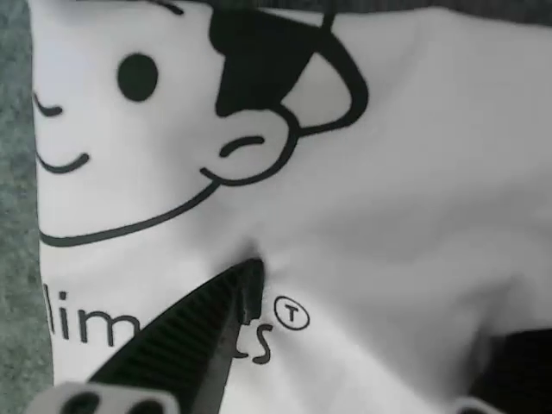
Are the camera and the point at (155,371) separated by more than 1.9 inches?
A. No
B. Yes
-> B. Yes
The point at (71,387) — depth?
A. 3.6 inches
B. 6.4 inches
-> A. 3.6 inches
Can you tell how far the point at (188,325) is from the camera?
A. 7.7 inches
B. 4.9 inches
-> B. 4.9 inches
Report the depth value at the point at (7,338).
A. 9.0 inches
B. 5.5 inches
-> B. 5.5 inches
